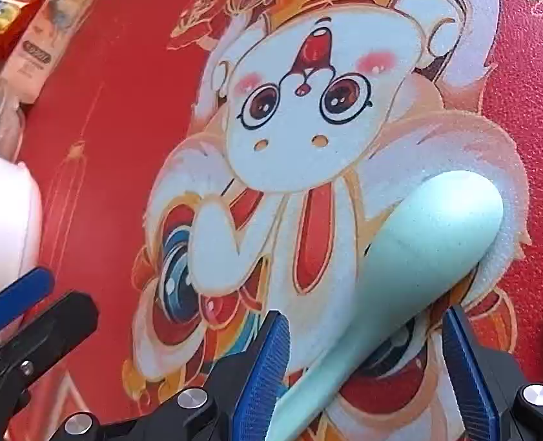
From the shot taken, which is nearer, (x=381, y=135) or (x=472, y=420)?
(x=472, y=420)

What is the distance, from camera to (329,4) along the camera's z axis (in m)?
0.21

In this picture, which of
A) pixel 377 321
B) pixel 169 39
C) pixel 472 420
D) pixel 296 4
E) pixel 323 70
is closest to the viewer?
pixel 472 420

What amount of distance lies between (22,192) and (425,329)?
389mm

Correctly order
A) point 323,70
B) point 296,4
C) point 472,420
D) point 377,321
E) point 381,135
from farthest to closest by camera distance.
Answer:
point 296,4, point 323,70, point 381,135, point 377,321, point 472,420

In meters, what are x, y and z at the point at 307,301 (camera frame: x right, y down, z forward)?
(0.014, 0.033, 0.162)

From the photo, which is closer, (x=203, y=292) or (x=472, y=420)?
(x=472, y=420)

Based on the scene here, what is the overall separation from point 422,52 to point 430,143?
0.165 ft

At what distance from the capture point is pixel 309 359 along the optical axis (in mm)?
154

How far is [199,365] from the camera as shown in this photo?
18.9 cm

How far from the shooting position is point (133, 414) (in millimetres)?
212

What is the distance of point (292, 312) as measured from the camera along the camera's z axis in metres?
0.17

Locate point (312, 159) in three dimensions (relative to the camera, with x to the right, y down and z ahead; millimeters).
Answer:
(19, -28, 183)

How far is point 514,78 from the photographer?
0.440 feet

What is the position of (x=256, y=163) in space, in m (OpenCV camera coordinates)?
(-0.008, -0.029, 0.204)

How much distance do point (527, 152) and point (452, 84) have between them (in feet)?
0.15

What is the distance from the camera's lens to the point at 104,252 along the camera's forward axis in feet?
0.90

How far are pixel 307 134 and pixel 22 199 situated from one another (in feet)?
1.03

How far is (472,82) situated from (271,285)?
0.12 meters

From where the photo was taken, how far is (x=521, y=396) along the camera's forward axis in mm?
65

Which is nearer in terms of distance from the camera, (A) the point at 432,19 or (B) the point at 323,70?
(A) the point at 432,19

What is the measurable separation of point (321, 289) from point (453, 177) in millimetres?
69

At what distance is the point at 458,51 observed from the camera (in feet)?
0.50
